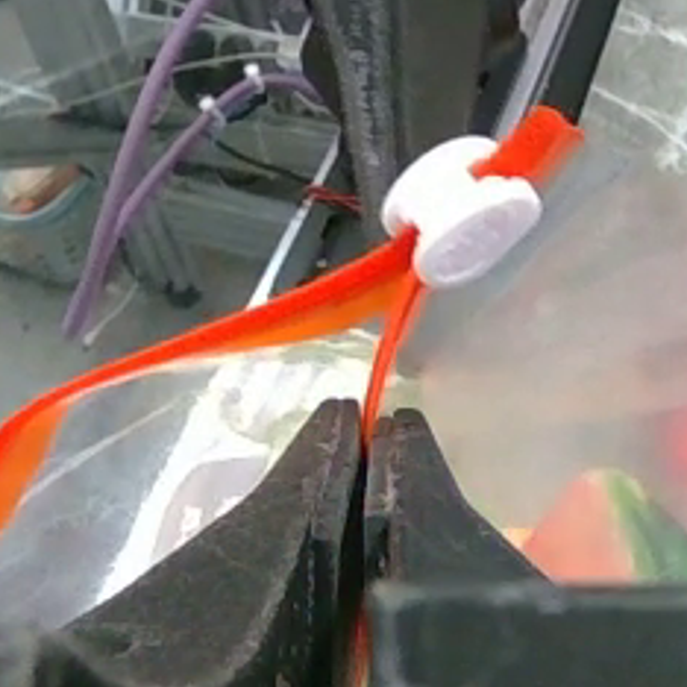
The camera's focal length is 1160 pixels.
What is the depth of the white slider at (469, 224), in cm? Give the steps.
Actual span ≈ 1.5 cm
Edge pixels: (416, 163), (501, 261)
Span in the image = √((501 − 416)² + (261 − 163)²) = 130 px
Distance = focal length × actual span ÷ span in the image = 1160 × 1.5 ÷ 130 = 13.4 cm
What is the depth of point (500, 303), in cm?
15.5
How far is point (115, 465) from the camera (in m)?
0.16
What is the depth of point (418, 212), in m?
0.13
